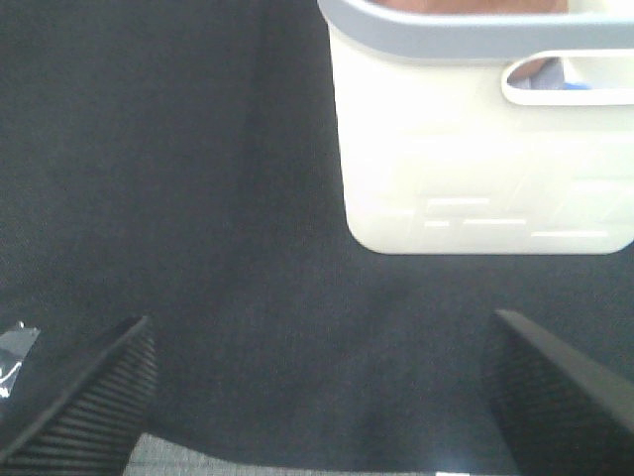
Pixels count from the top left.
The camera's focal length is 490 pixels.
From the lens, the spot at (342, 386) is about 13 inches away.
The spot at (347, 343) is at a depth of 13 inches.
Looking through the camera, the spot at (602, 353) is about 13 inches away.
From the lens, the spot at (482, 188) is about 12 inches away.
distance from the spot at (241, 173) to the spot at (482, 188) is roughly 8 inches
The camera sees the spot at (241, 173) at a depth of 17 inches.
